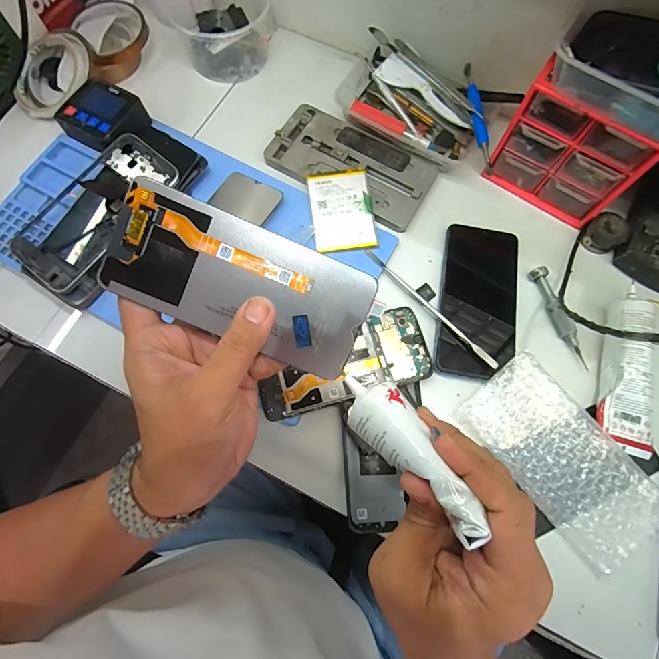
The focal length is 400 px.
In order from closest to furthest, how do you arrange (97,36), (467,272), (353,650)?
(353,650) → (467,272) → (97,36)

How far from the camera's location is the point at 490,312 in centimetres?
39.4

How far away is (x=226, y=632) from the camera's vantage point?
27.6 cm

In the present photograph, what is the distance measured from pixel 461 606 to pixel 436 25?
520mm

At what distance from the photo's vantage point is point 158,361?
22.3 cm

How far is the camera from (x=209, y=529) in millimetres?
468

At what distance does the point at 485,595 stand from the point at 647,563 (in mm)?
255

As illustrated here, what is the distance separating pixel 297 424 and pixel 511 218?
0.319 meters

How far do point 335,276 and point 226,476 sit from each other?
5.58 inches

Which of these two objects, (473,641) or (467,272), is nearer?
(473,641)

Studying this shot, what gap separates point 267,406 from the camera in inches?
13.77

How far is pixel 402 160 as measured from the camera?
0.440 metres

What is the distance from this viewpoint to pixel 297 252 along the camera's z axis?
0.239 meters

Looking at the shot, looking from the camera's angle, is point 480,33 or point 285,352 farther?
point 480,33

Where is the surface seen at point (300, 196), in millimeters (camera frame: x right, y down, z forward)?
(-31, -142, 425)

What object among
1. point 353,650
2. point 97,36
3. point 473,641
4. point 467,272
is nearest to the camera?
point 473,641

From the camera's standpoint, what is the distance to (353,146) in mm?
442

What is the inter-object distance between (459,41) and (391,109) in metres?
0.093

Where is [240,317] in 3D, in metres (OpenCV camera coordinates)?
(-0.053, -0.007, 0.233)

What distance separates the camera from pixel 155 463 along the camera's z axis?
0.726 feet

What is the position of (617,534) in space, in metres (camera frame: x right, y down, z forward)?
(0.238, 0.170, 0.328)

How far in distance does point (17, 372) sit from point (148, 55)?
41.06 inches

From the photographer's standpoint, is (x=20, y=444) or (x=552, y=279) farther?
(x=20, y=444)
